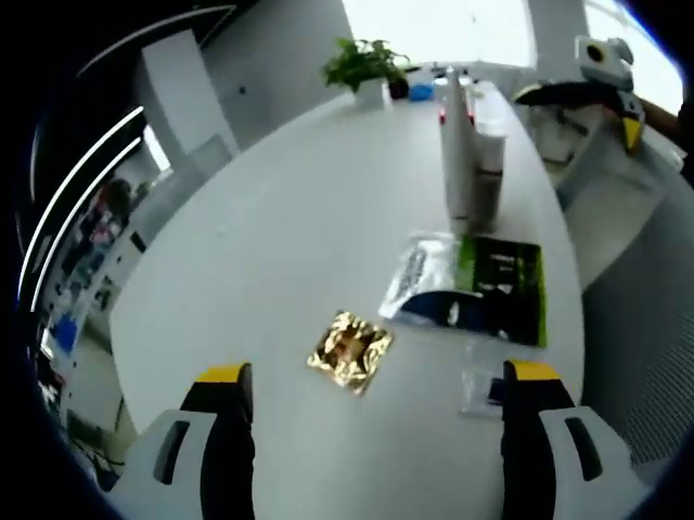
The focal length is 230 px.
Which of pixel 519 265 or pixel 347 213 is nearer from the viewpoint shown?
pixel 519 265

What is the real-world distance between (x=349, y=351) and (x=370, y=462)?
0.102m

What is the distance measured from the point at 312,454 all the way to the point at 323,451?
0.011 meters

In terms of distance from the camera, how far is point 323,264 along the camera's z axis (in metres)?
0.274

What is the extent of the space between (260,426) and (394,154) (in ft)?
1.607

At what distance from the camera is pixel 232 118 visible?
7.249 ft

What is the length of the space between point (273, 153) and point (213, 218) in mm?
345

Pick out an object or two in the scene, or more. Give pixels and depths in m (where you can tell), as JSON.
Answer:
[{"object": "white table", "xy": [248, 206], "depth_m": 0.446}, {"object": "silver-and-dark pouch", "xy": [425, 284], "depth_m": 0.220}, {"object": "small clear sachet", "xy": [480, 388]}, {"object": "green-and-black pouch", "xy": [501, 290], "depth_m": 0.193}, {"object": "potted plant", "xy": [367, 67]}, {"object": "gold foil sachet", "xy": [350, 350], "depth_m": 0.198}]

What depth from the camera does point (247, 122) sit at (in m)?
2.285

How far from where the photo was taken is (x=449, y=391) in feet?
0.508

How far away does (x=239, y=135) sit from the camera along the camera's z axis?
2.436m

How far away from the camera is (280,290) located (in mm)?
265

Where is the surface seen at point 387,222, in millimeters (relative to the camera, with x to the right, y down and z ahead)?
(25, -57, 295)

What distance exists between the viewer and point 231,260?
33.5cm

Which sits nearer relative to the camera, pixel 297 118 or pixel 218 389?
pixel 218 389

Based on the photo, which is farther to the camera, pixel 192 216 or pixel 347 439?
pixel 192 216

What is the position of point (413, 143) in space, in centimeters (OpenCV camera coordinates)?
(9.9, -27.0, 44.8)

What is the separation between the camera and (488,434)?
0.122 m
